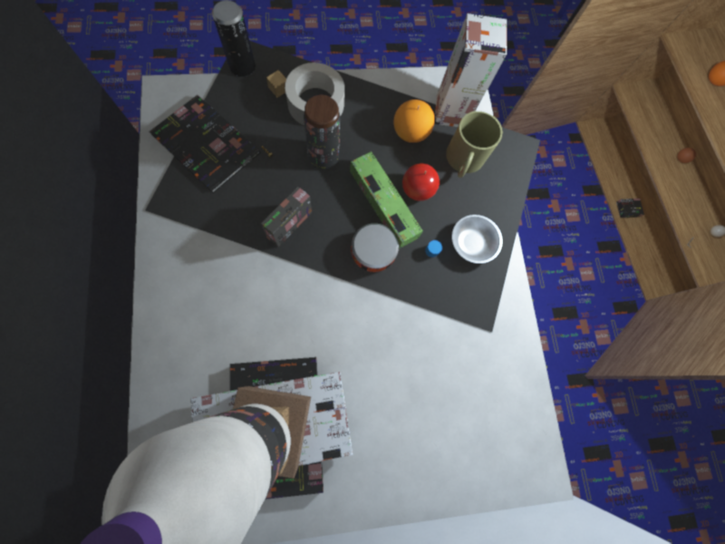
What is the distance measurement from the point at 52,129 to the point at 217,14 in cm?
34.3

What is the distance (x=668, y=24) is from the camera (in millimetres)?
1227

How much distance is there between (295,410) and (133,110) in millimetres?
1535

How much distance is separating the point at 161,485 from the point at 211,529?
0.04 meters

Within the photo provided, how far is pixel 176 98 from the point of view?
80.4 cm

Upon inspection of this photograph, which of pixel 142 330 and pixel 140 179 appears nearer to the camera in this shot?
pixel 142 330

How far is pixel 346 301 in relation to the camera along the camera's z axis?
28.54 inches

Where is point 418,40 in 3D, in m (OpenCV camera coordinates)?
(0.245, -1.017, 1.752)

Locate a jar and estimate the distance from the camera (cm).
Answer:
(322, 131), 66.1 cm

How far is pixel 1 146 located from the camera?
558 millimetres

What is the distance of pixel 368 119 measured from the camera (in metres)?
0.82

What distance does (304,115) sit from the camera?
25.97 inches

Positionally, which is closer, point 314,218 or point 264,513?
point 264,513

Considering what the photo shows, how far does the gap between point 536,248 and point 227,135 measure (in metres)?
1.22

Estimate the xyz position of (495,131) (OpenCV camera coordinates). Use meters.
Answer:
(0.252, -0.267, 0.756)

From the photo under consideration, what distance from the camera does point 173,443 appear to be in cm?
23.8

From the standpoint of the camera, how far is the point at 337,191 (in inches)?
30.53

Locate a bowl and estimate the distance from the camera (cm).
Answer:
(477, 238), 76.8 cm

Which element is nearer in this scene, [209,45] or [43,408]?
[43,408]

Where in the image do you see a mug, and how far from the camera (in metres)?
[478,135], 0.804 metres

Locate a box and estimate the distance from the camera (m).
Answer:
(470,68), 0.678 m
